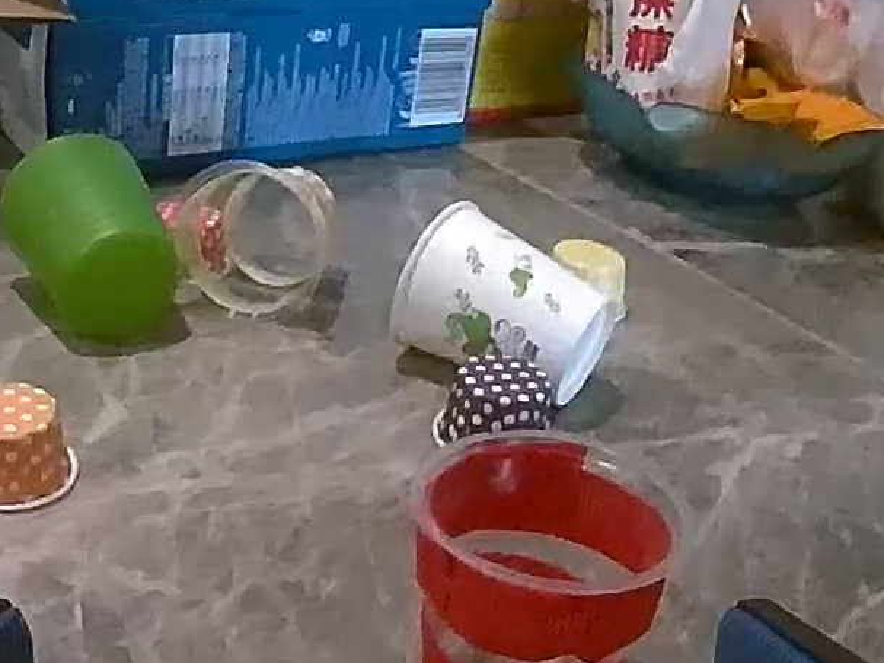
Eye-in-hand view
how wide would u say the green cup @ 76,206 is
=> The green cup @ 76,206: about 6.3 centimeters.
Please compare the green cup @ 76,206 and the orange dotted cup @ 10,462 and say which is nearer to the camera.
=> Closer: the orange dotted cup
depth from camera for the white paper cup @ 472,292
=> It's roughly 44.9 centimeters from the lens.
